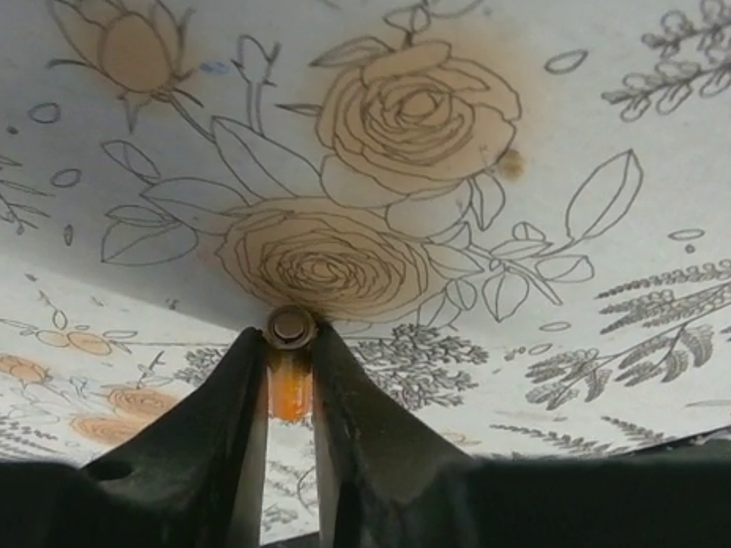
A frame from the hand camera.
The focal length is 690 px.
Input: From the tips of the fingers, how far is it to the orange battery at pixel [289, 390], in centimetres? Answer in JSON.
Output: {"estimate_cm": 1.1}
